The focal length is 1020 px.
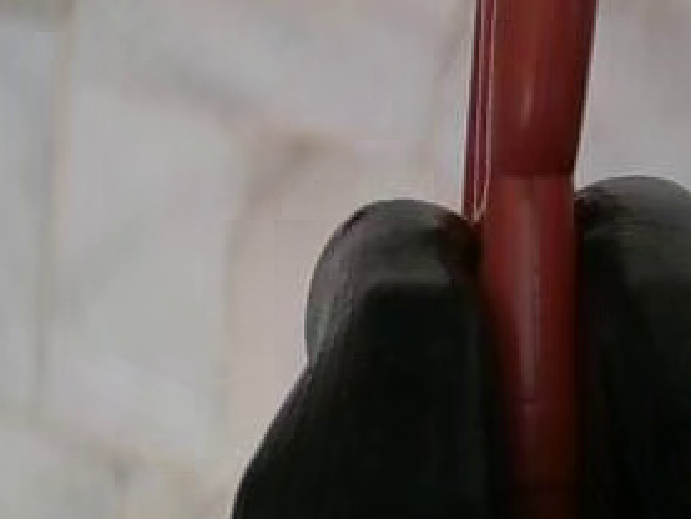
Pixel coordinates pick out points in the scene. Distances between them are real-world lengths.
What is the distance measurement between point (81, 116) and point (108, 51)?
0.166 feet

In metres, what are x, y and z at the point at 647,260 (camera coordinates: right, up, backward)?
(0.022, 0.000, -0.072)

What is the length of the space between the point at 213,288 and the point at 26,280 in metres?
0.16

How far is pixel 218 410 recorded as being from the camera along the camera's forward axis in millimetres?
707

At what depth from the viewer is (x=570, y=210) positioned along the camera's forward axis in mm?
78

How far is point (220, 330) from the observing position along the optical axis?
2.289 feet

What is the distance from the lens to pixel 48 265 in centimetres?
75.0

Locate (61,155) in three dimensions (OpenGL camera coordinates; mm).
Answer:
(-200, 74, -734)

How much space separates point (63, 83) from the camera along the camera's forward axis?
72.8 cm

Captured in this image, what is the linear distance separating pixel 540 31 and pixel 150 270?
652 mm

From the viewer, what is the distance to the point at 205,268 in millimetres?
695

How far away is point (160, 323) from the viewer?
0.71 m

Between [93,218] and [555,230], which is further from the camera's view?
[93,218]

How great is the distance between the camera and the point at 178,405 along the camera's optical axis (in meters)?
0.72

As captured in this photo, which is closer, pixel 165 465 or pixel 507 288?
pixel 507 288

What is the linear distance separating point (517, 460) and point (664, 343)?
0.01 metres

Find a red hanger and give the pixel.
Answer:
(537, 31)
